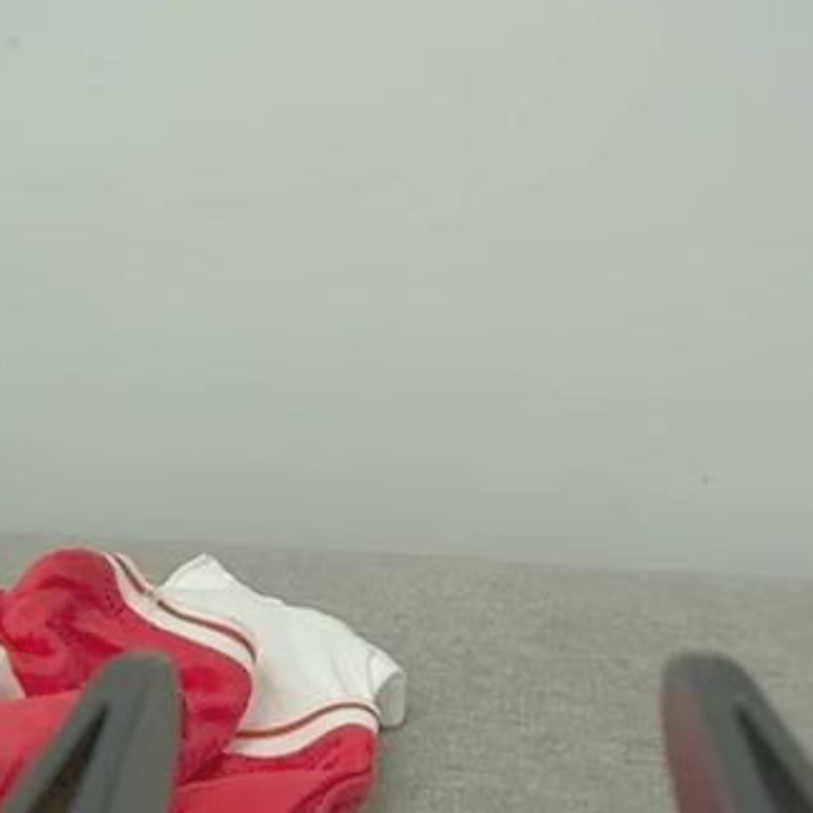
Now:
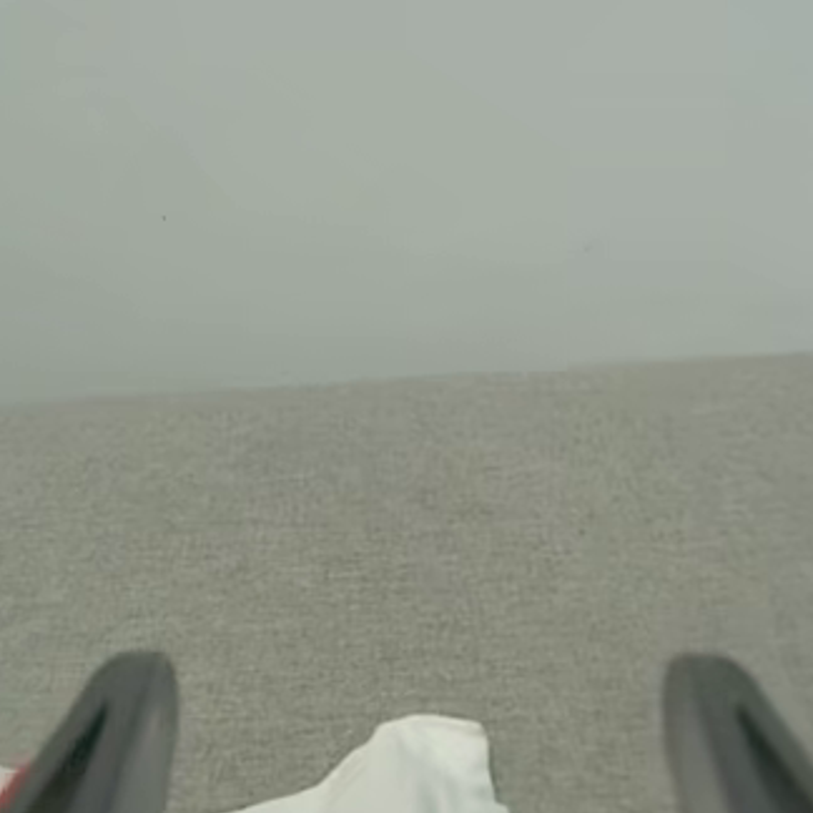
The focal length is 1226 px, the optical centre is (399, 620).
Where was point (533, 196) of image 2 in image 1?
[805, 416]
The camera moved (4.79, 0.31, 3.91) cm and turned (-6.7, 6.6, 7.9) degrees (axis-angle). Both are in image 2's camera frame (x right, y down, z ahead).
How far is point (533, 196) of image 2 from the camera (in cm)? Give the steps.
Match in image 1: (805, 416)
Lens distortion: small
Without the rotation = (805, 416) rotated by (6.7, -6.6, -7.9) degrees = (622, 229)
Parallax in x = 622 - 533 = 89 px
Pixels from centre = 622 - 399 = 223 px
Depth = (focal length * move right - pixels from centre * move ahead) / parallax = (1226 * 4.79 - 223 * 3.91) / 89 = (5872.54 - 871.93) / 89 = 5000.61 / 89 = 56.2 cm
